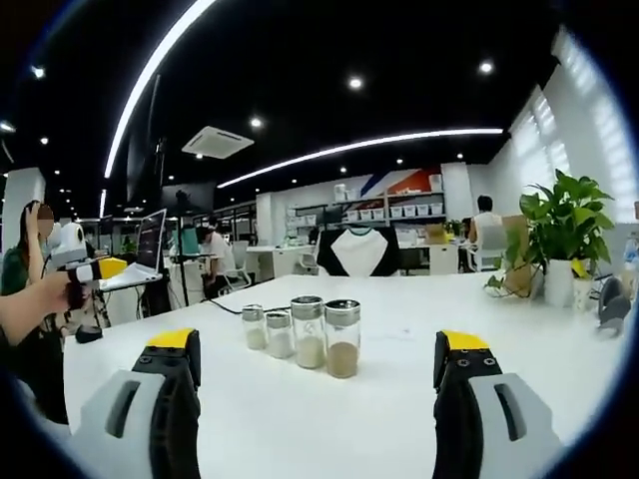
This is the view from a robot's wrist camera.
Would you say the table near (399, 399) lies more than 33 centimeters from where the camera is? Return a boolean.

false

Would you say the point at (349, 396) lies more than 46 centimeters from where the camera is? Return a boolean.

false

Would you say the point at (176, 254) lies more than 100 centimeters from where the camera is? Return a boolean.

true

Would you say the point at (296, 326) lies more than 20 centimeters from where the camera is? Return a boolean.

true

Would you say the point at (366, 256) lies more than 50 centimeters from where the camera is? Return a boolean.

true

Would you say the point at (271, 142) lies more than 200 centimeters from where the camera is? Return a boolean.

true

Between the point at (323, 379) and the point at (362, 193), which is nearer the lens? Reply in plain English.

Should be the point at (323, 379).

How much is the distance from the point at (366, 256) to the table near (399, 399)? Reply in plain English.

Somewhere around 96.0 centimeters.

